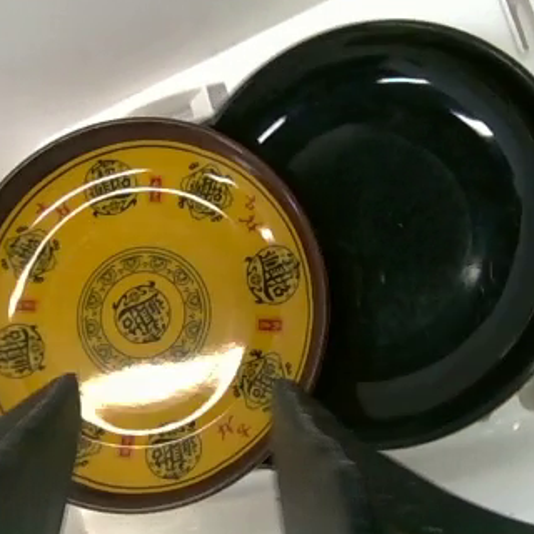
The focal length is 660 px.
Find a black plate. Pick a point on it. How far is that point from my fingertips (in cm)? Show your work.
Where the fingertips would meet: pixel (174, 391), depth ≈ 14.9 cm
Black plate: pixel (429, 159), depth ≈ 23.1 cm
Forward = object depth − fingertip depth = 23.1 − 14.9 = 8.2 cm
Right of the fingertips ≈ 8.7 cm
Down from the fingertips ≈ -7.3 cm
Distance = √(forward² + right² + down²) = √(8.2² + 8.7² + (-7.3)²) = 14.0 cm
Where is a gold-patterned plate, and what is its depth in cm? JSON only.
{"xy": [141, 259], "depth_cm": 26.2}
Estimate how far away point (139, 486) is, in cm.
24.1
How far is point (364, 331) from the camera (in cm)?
23.9
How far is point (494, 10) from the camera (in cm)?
25.4
